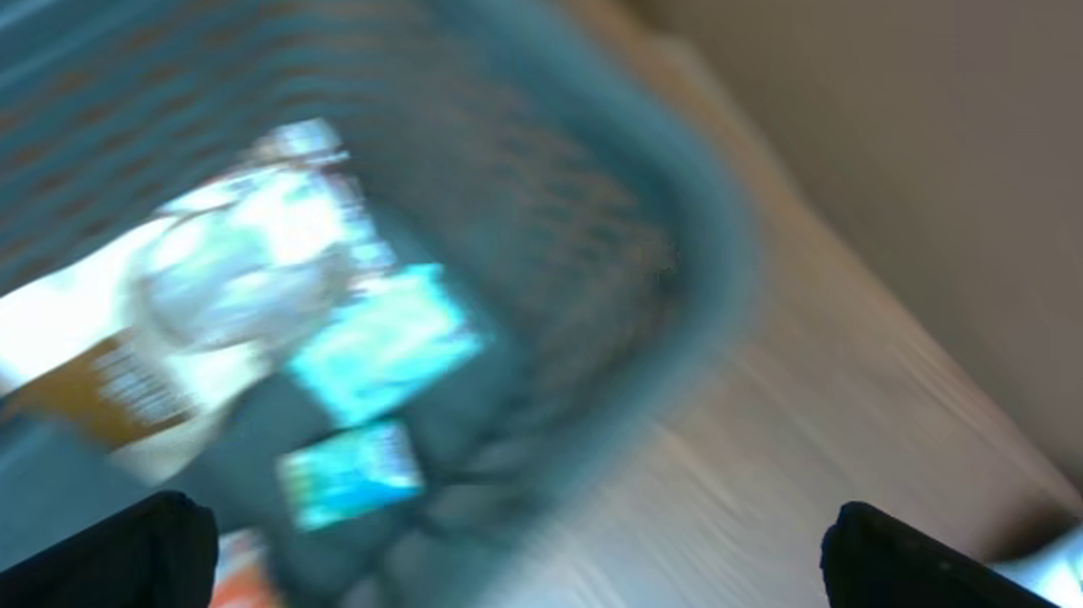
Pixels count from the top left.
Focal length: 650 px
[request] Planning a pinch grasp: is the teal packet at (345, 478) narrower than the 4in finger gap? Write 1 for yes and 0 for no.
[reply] 1
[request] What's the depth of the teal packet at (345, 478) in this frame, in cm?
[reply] About 41.3cm.
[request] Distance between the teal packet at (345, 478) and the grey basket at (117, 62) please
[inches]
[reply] About 10.4in, straight-line.
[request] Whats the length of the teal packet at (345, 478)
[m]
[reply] 0.086m end to end.
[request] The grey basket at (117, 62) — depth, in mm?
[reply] About 289mm from the camera.
